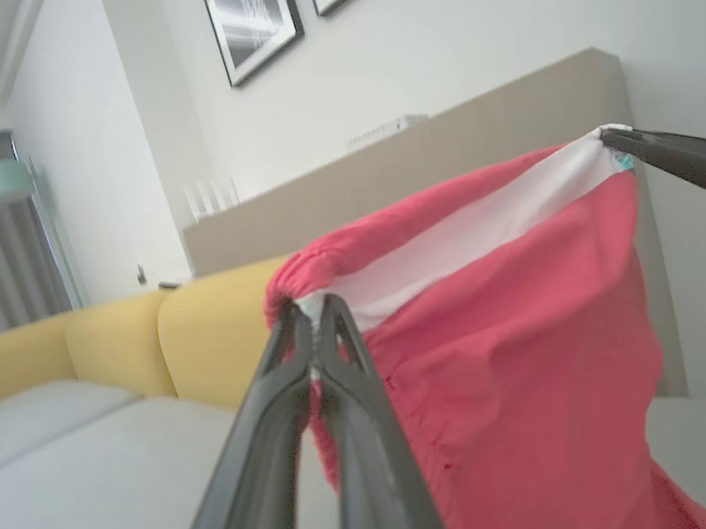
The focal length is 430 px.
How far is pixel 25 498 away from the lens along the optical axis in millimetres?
825

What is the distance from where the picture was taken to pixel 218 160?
186.5 centimetres

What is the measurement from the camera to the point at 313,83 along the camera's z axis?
1446 millimetres

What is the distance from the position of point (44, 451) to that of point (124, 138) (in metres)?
1.309

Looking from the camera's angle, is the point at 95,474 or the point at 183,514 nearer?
the point at 183,514

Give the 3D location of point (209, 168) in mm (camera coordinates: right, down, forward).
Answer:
(-642, -429, 1882)

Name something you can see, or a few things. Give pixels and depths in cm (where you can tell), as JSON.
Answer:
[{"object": "yellow-backed sofa", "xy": [118, 352], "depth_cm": 162.7}, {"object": "beige headboard panel", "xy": [453, 159], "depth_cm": 94.1}, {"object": "garment", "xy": [523, 361]}]

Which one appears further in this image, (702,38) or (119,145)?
(119,145)

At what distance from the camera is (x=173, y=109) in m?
1.797

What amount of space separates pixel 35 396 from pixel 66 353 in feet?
1.464

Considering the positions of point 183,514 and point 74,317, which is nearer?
point 183,514

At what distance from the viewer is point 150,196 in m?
1.780

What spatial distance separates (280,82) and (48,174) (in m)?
1.976

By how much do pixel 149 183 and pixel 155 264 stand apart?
1.257 ft

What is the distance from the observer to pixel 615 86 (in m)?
0.847

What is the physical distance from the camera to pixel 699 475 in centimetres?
46.3

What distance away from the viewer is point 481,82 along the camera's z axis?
112.2 cm

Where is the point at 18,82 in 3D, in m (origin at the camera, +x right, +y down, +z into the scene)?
(-2.106, -1.163, 2.501)
